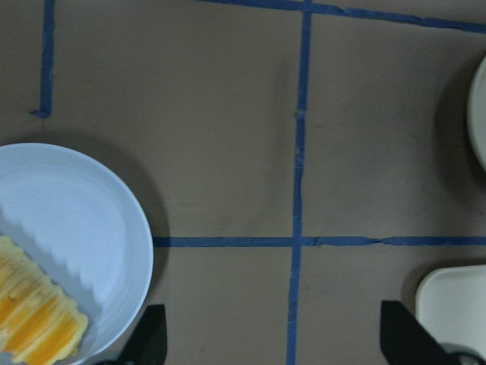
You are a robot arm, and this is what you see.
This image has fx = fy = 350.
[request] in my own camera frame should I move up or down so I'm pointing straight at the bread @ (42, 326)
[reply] Down
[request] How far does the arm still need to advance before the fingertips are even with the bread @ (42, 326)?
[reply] 11.9 cm
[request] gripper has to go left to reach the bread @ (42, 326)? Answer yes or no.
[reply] Yes
